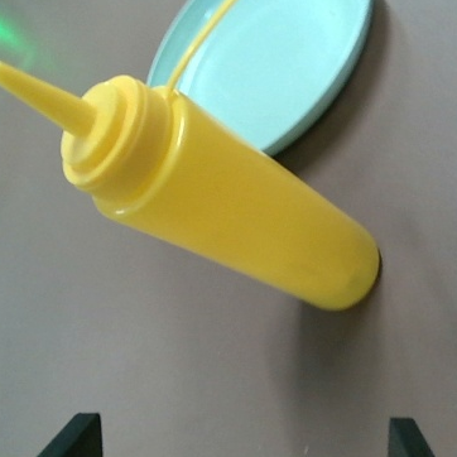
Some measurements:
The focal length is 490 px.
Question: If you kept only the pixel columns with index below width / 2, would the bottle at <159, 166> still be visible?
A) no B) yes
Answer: B) yes

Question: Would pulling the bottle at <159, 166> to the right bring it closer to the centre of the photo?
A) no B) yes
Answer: B) yes

